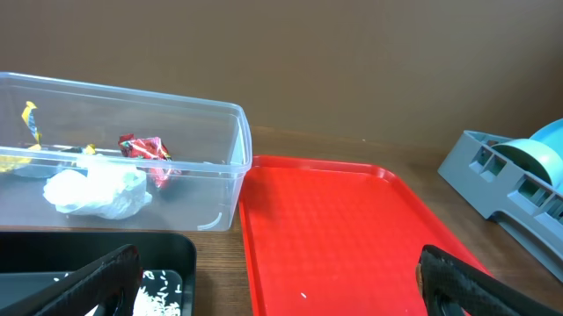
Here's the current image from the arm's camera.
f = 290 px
[request] Figure out whether the red wrapper lies left or right of the hand.
[reply] left
[request] What's the approach-axis offset to the red wrapper from the fingertips, in centimeters? Number only.
[reply] 28.5
[request] I'm aiming for the black tray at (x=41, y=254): left or right from here?
[reply] left
[request] How much approach distance remains between the fingertips and the black tray, in centimeters? Number only.
[reply] 10.7
